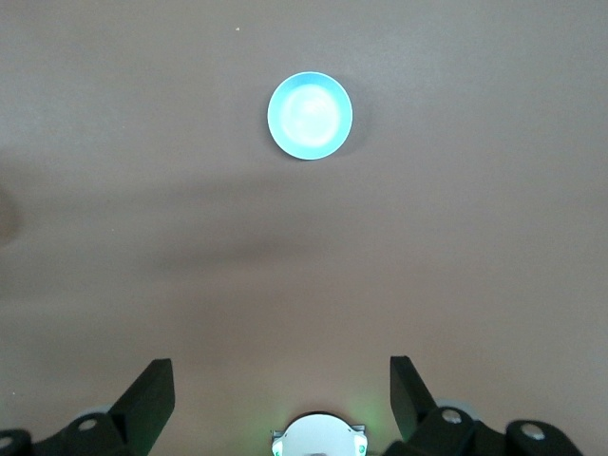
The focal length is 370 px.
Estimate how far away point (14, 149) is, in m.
0.578
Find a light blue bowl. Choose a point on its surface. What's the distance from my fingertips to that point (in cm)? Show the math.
Where the fingertips would meet: at (282, 363), depth: about 16.4 cm
Light blue bowl: at (309, 106), depth: about 54.5 cm
Ahead = object depth - fingertip depth = 54.5 - 16.4 = 38.1 cm
Right of the fingertips: about 1.5 cm
Down from the fingertips: about -24.2 cm
Straight-line distance = sqrt(ahead^2 + right^2 + down^2) = sqrt(38.1^2 + 1.5^2 + (-24.2)^2) = 45.2 cm
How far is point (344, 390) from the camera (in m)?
0.693
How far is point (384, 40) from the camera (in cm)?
52.3
